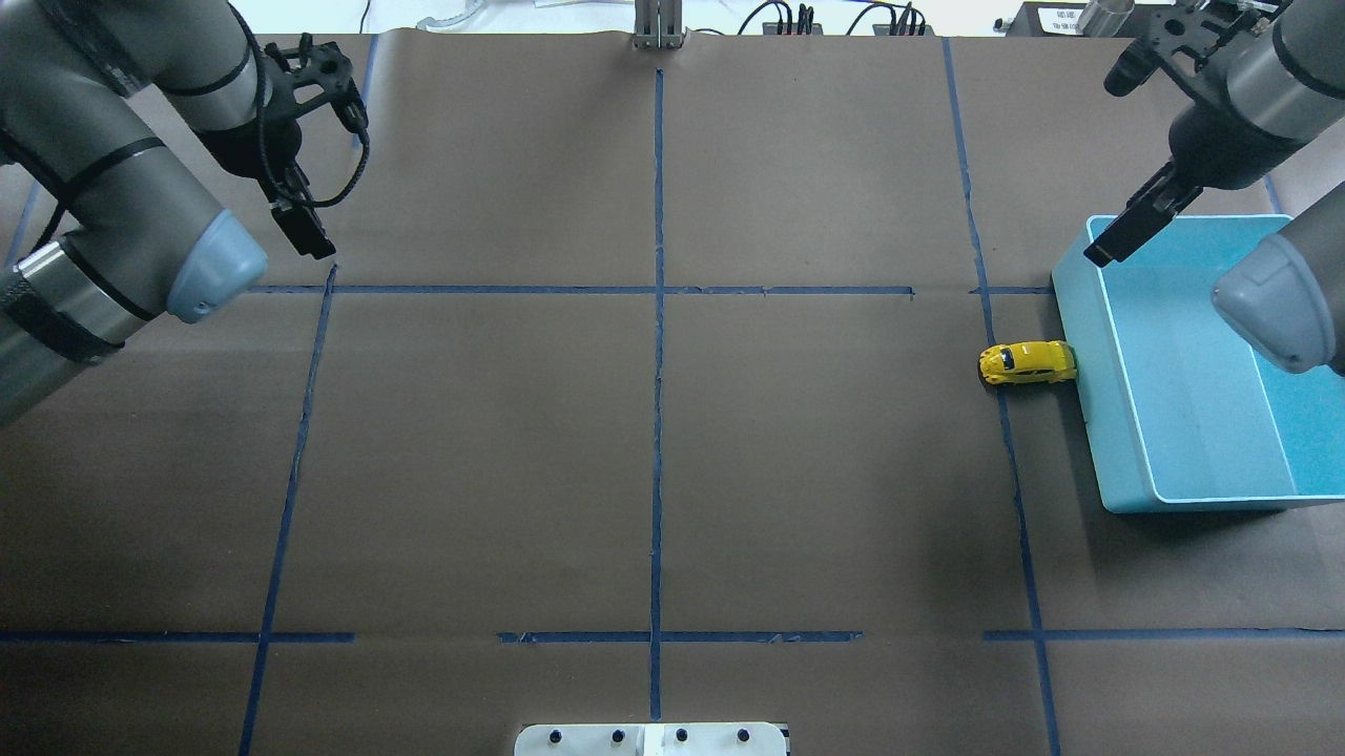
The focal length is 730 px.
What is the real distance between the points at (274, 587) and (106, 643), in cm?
16.8
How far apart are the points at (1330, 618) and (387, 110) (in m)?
1.25
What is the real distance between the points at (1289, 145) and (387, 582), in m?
0.85
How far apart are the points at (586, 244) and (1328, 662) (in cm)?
92.7
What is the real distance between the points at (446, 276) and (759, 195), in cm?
40.7
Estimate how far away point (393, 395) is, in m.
0.85
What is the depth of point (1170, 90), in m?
1.02
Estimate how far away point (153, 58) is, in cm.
50.0
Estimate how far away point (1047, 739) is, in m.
0.73
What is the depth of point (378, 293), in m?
0.89
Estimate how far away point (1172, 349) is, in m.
0.86
